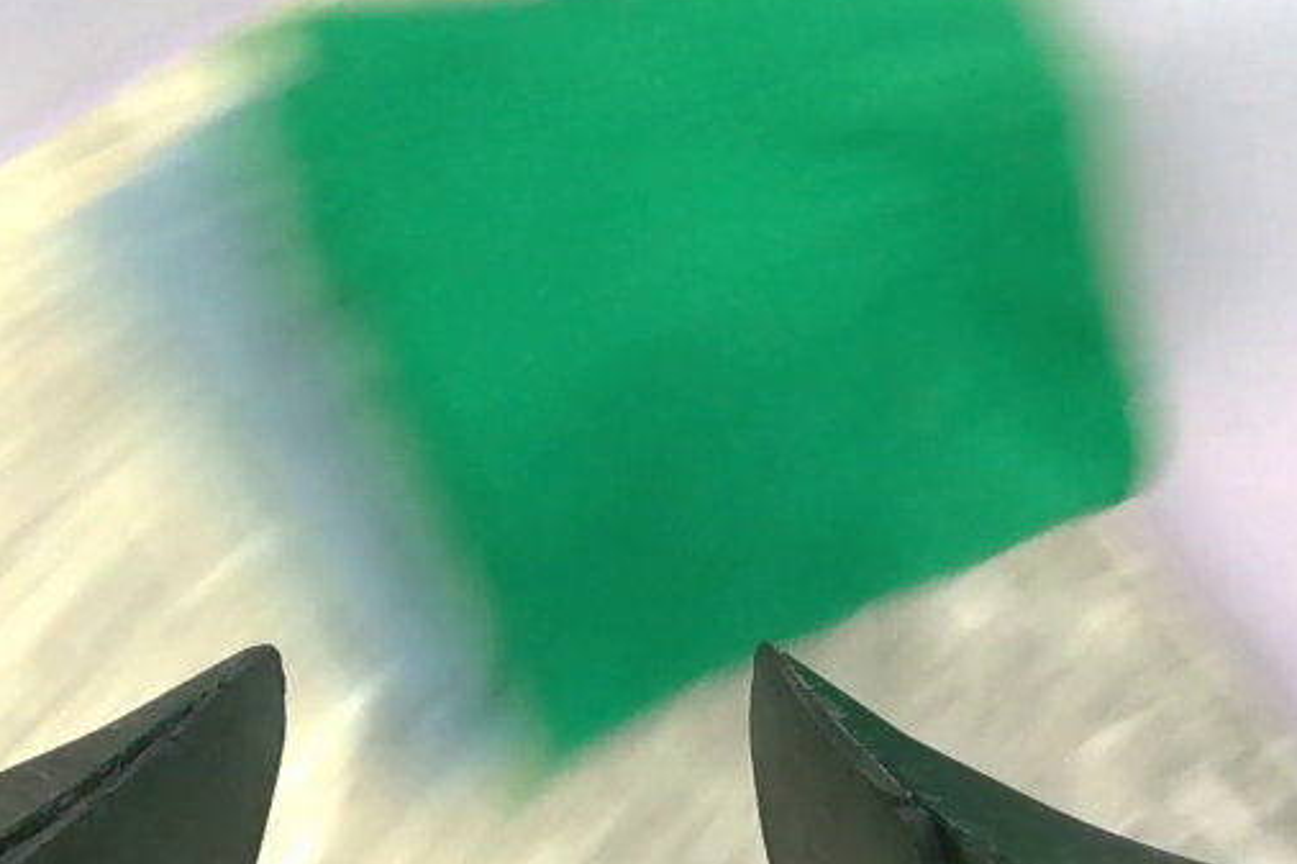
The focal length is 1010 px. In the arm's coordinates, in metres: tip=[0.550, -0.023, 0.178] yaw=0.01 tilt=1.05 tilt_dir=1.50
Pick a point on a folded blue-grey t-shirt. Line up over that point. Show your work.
Folded blue-grey t-shirt: at (208, 326)
Spot straight below the gripper: (460, 697)
Offset right in the image: about -0.078 m
Offset up in the image: about 0.110 m
Image right, in the arm's axes = (cos(yaw), sin(yaw)) = (cos(0.01), sin(0.01)) = (1.000, 0.010)
Image up, in the arm's axes = (-sin(yaw), cos(yaw)) = (-0.010, 1.000)
Move = offset right * image right + offset up * image up = -0.078 * (1.000, 0.010) + 0.110 * (-0.010, 1.000) = (-0.079, 0.109) m
Target = tip + move = (0.550, -0.023) + (-0.079, 0.109) = (0.471, 0.086) m
Length of the move = sqrt((-0.079)^2 + 0.109^2) = 0.135 m
Lined up to begin with (within 0.02 m)? 0.135 >= 0.02, so no
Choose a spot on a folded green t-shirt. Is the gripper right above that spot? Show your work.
Folded green t-shirt: at (734, 301)
Spot straight below the gripper: (460, 697)
Offset right in the image: about 0.080 m
Offset up in the image: about 0.120 m
Image right, in the arm's axes = (cos(yaw), sin(yaw)) = (cos(0.01), sin(0.01)) = (1.000, 0.010)
Image up, in the arm's axes = (-sin(yaw), cos(yaw)) = (-0.010, 1.000)
Move = offset right * image right + offset up * image up = 0.080 * (1.000, 0.010) + 0.120 * (-0.010, 1.000) = (0.079, 0.121) m
Target = tip + move = (0.550, -0.023) + (0.079, 0.121) = (0.629, 0.098) m
Length of the move = sqrt(0.079^2 + 0.121^2) = 0.145 m
Lined up (within 0.02 m)? 0.145 >= 0.02, so no
